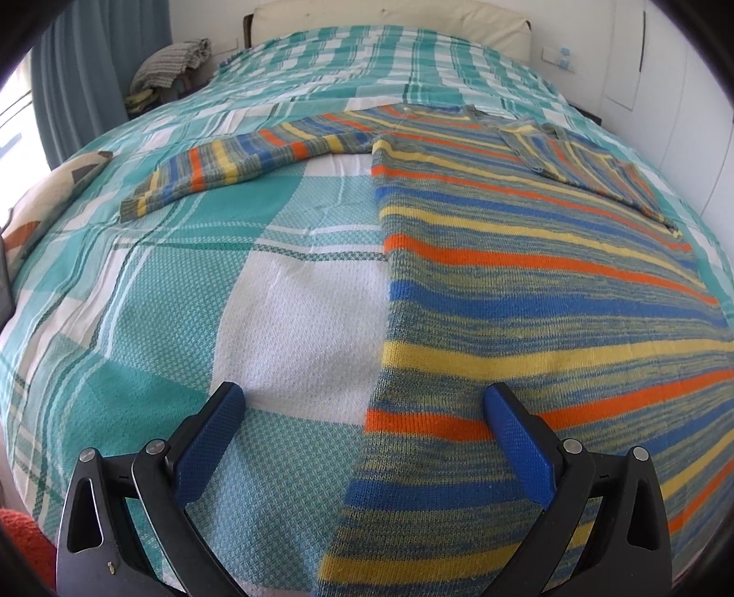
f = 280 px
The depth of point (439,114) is 30.0 centimeters.
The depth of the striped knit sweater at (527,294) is 11.4 centimeters.
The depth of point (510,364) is 9.6 centimeters.
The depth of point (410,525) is 6.2 centimeters.
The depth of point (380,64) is 83.9 centimeters.
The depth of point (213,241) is 14.4 centimeters.
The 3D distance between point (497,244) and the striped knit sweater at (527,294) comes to 3.5 centimeters.
